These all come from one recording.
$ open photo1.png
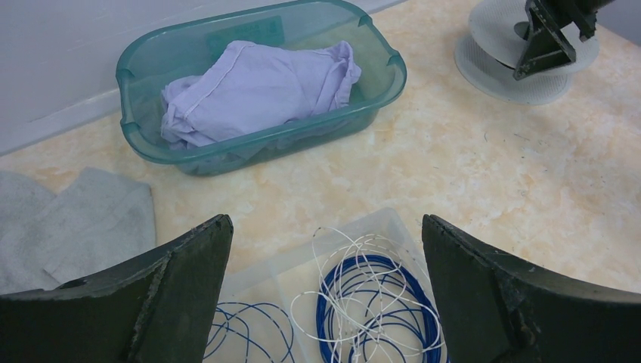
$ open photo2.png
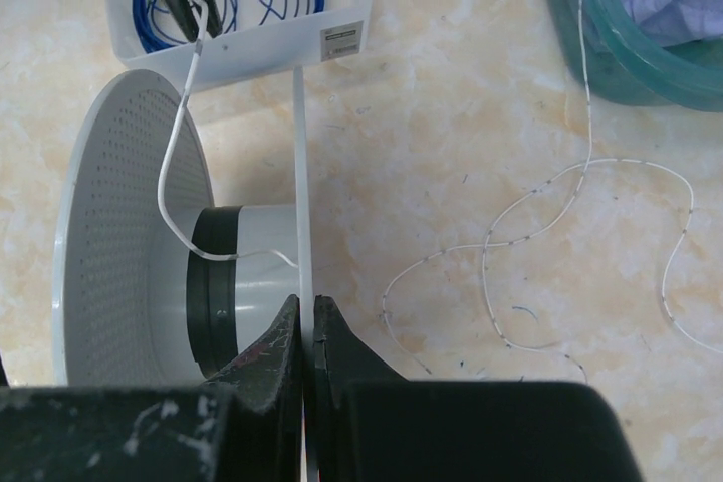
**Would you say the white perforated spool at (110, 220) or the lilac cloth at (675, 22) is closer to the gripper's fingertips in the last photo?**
the white perforated spool

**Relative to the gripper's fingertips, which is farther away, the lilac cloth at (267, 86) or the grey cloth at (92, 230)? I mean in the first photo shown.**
the grey cloth

